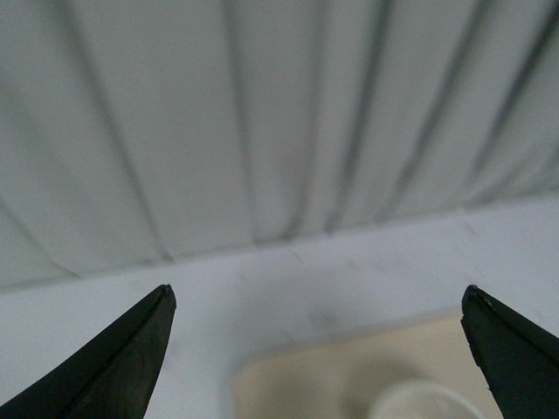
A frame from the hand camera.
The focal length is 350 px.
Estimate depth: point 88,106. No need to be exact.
0.26 m.

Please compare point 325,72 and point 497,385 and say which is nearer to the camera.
Point 497,385.

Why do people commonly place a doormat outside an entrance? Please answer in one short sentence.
A doormat allows people to wipe dirt and moisture from their shoes before entering.

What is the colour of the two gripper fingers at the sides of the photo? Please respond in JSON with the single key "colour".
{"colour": "black"}

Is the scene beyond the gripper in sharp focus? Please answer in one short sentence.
No, the scene beyond the gripper is noticeably blurred.

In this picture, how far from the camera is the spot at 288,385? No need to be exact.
0.34 m.

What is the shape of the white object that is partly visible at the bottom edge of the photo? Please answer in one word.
Round

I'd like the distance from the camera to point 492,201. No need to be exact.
0.52 m.

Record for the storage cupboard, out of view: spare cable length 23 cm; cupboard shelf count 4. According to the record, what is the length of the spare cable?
23 cm

